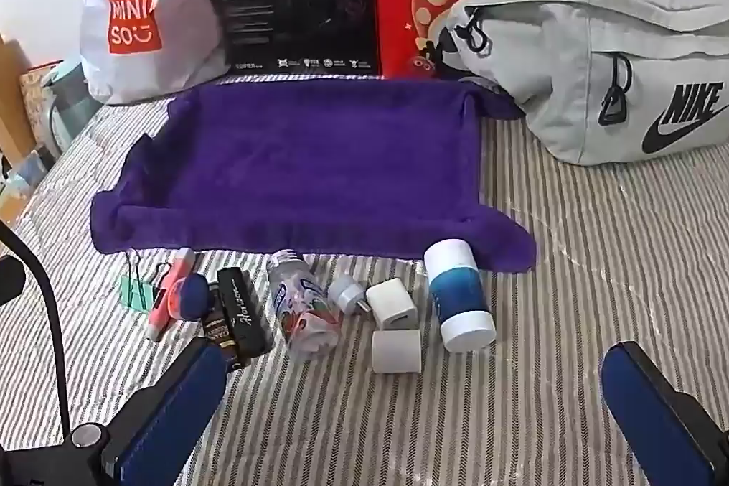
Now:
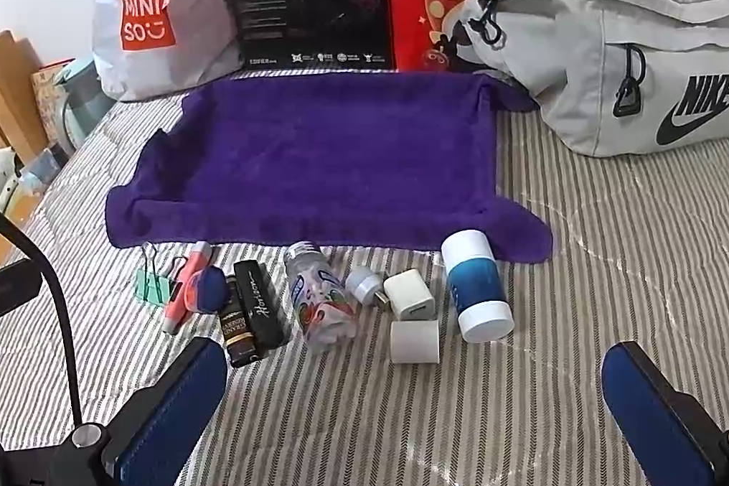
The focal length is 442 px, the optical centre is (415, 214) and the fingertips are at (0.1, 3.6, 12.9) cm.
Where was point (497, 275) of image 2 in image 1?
[480, 285]
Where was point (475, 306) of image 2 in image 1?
[457, 315]
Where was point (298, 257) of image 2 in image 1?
[280, 265]
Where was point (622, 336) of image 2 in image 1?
[606, 344]
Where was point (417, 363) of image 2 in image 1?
[399, 373]
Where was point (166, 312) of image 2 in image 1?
[149, 319]
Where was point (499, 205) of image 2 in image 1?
[482, 214]
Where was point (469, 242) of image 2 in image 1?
[452, 251]
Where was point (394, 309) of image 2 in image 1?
[376, 318]
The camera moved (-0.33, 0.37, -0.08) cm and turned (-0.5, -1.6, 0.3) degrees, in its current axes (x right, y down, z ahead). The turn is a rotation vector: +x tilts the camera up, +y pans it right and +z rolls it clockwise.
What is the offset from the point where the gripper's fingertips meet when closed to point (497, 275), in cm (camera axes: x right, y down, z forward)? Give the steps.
Match in image 1: (480, 285)
Lens distortion: small
Without the rotation = (480, 285) rotated by (0.5, 1.6, -0.3) degrees = (493, 281)
Parallax in y = 281 - 275 = 6 px, too small to triangulate
Depth ≈ 29.9 cm
Right of the camera ≈ 5.7 cm
Down from the camera ≈ 4.2 cm
Offset = (right, down, depth) - fingertips = (5.7, 4.2, 29.9) - (0.1, 3.6, 12.9) = (5.6, 0.6, 17.0) cm
If I closed now, would that point be between the fingertips? no
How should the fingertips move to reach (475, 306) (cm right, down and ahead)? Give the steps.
Match in image 1: (457, 315)
Lens distortion: small
Without the rotation = (457, 315) rotated by (0.5, 1.6, -0.3) degrees = (470, 311)
Parallax in x = 470 - 475 = -5 px, too small to triangulate
Depth ≈ 28.0 cm
Right of the camera = (x - centre x) * depth / focal length = (475 - 415) * 28.0 / 442 = 3.8 cm
Down from the camera = (y - centre y) * depth / focal length = (306 - 214) * 28.0 / 442 = 5.8 cm
Offset = (right, down, depth) - fingertips = (3.8, 5.8, 28.0) - (0.1, 3.6, 12.9) = (3.7, 2.2, 15.1) cm
If I closed now, would that point be between the fingertips? no
